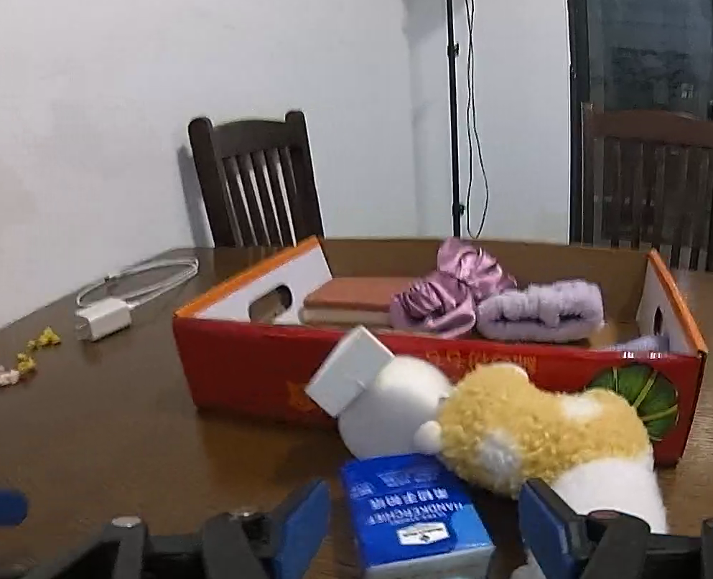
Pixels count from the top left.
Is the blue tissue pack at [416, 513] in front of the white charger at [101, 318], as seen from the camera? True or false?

true

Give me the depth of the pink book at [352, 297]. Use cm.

~47.1 centimeters

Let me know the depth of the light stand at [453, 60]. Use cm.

~165.4 centimeters

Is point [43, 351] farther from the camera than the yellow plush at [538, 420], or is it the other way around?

point [43, 351]

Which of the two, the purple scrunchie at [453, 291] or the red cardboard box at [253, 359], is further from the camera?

the purple scrunchie

